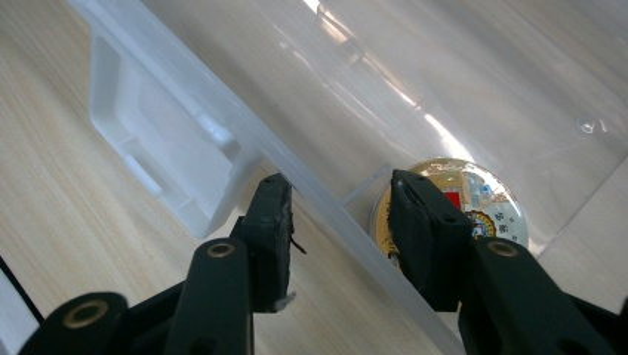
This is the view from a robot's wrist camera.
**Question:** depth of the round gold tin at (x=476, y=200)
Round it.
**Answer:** approximately 15 cm

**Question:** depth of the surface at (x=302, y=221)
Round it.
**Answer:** approximately 17 cm

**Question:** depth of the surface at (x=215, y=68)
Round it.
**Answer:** approximately 19 cm

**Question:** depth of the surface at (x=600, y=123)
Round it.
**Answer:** approximately 18 cm

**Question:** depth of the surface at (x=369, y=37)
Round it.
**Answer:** approximately 19 cm

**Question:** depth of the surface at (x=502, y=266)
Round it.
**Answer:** approximately 6 cm

